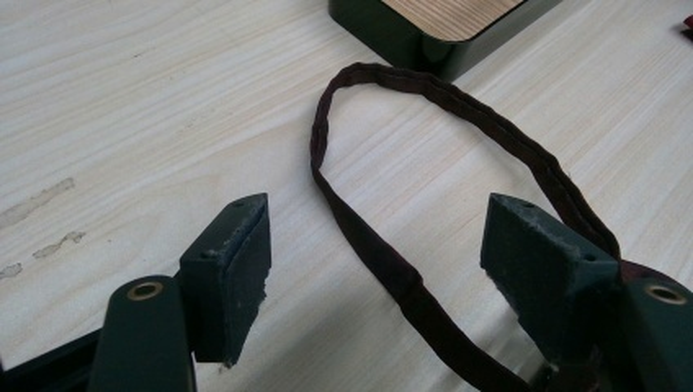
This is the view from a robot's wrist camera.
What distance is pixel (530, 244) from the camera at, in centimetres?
8.0 centimetres
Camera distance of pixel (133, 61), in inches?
7.4 inches
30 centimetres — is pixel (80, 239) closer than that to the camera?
yep
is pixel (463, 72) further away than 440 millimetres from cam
nope
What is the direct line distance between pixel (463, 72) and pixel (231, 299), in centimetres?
18.4 centimetres
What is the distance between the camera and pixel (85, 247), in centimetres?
14.1 centimetres
